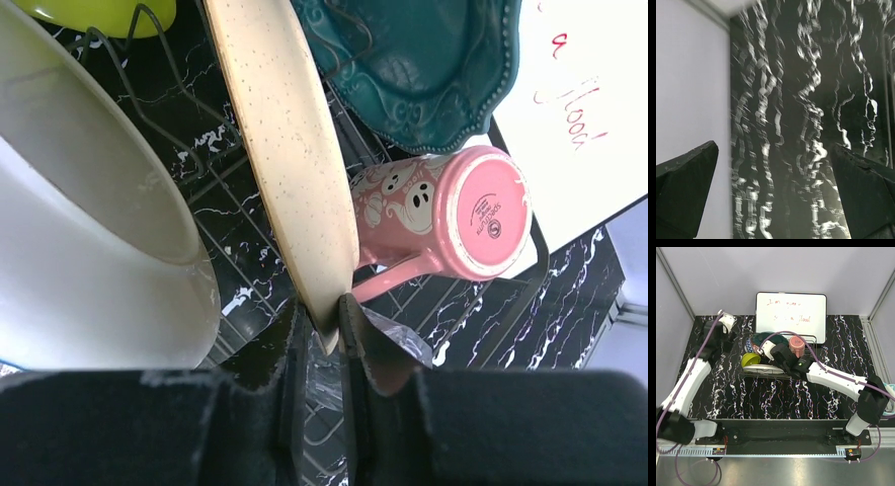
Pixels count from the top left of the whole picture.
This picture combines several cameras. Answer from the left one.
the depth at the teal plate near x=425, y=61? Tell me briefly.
Approximately 19.4 cm.

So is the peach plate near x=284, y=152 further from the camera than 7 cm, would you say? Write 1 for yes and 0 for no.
1

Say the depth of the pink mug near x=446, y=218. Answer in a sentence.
Its depth is about 22.8 cm.

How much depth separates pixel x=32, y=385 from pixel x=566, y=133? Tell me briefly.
34.2 cm behind.

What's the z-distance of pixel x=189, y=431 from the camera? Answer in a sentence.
Pixel x=189, y=431 sits about 3.2 cm away.

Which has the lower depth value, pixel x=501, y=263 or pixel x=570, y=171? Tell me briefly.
Going with pixel x=501, y=263.

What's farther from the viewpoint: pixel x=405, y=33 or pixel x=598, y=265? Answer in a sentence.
Pixel x=598, y=265 is more distant.

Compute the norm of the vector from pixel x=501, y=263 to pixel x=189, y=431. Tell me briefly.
Just about 25.4 cm.

